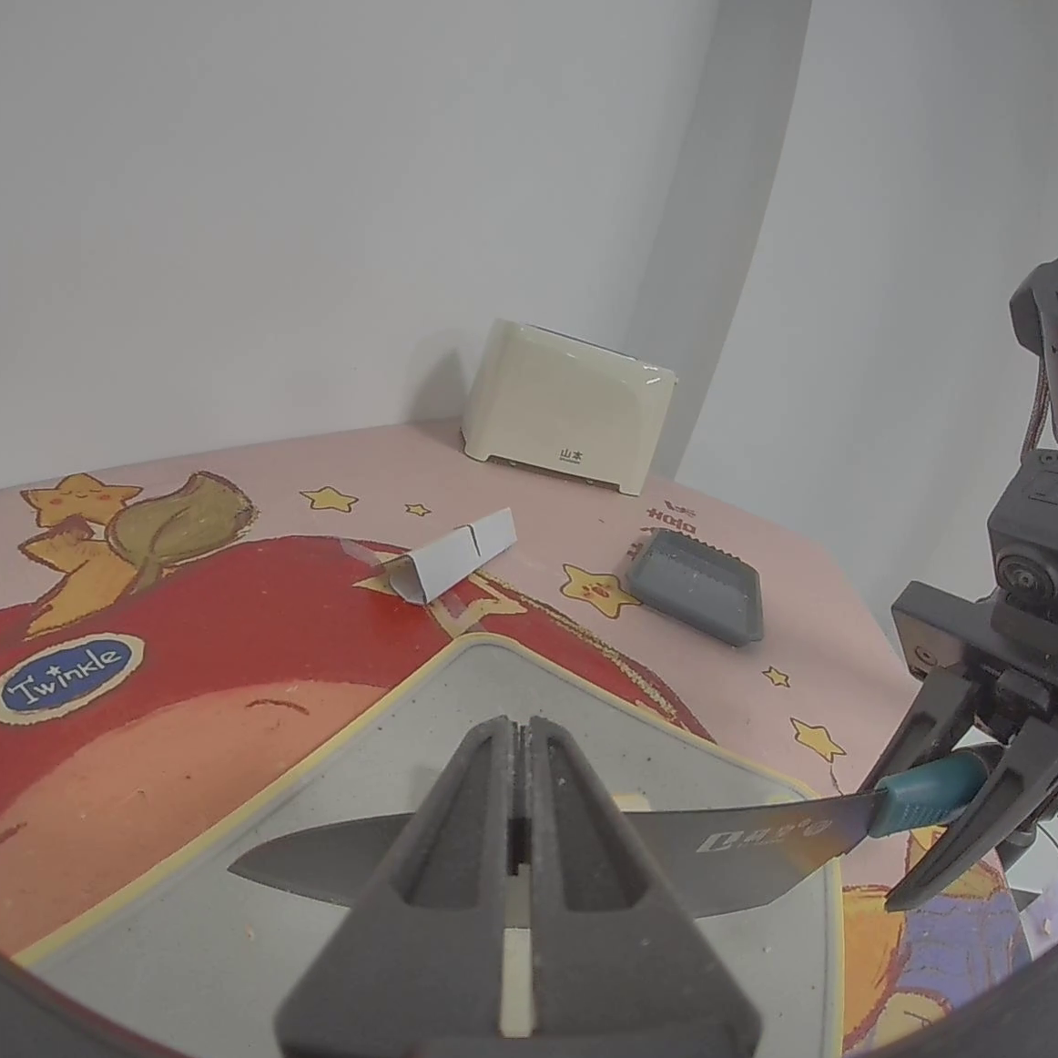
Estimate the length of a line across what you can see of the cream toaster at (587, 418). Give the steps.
Real span ≈ 22.9 cm
Opposite edges: (474, 383), (658, 440)
Span in pixels = sqrt((658 - 474)^2 + (440 - 383)^2) = 193 px
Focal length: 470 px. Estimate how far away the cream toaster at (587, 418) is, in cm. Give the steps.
Distance from the camera = focal length * real span / span in pixels = 470 * 22.9 / 193 = 55.8 cm
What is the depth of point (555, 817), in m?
0.06
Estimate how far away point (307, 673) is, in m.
0.18
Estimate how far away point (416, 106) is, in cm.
38.1
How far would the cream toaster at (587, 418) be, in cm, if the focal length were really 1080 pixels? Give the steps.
Distance from the camera = focal length * real span / span in pixels = 1080 * 22.9 / 193 = 128.1 cm
